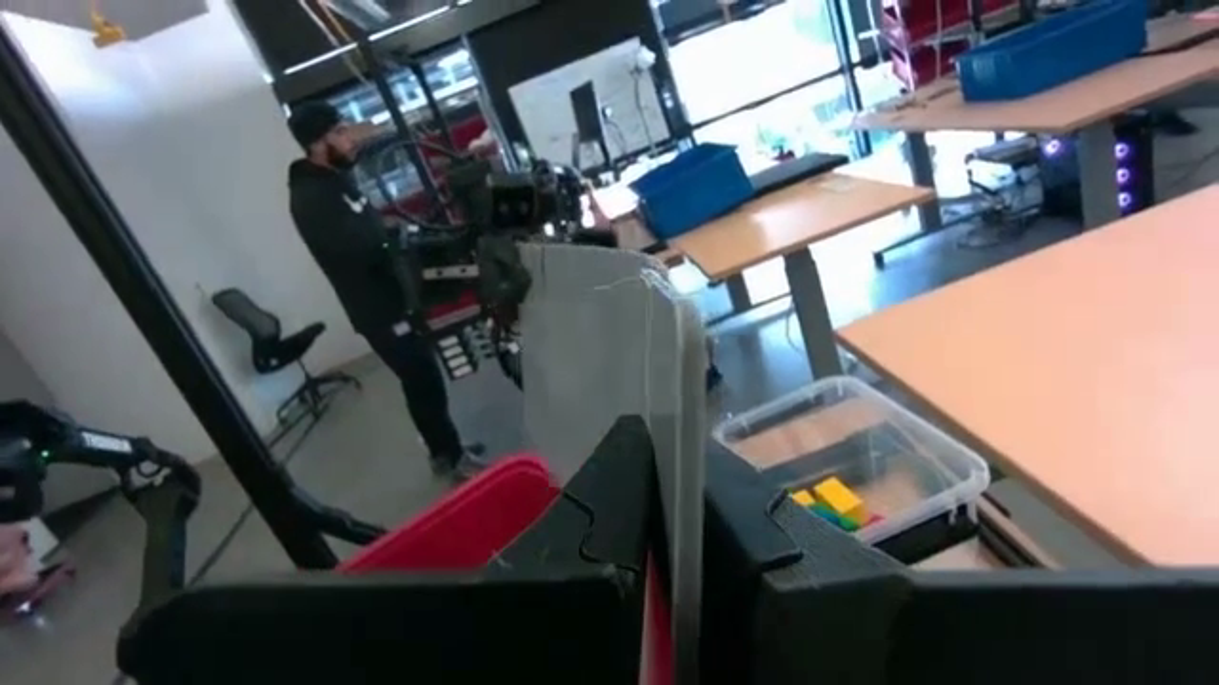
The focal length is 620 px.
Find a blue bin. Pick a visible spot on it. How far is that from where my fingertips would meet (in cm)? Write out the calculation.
Where the fingertips would meet: at (662, 443), depth ≈ 10.9 cm
Blue bin: at (692, 189), depth ≈ 249.3 cm
Forward = object depth − fingertip depth = 249.3 − 10.9 = 238.4 cm
Right of the fingertips ≈ 35.0 cm
Down from the fingertips ≈ -62.1 cm
Straight-line distance = √(forward² + right² + down²) = √(238.4² + 35.0² + (-62.1)²) = 248.8 cm
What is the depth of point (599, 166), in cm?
364.4
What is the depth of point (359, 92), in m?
4.462
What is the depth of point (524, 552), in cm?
6.1
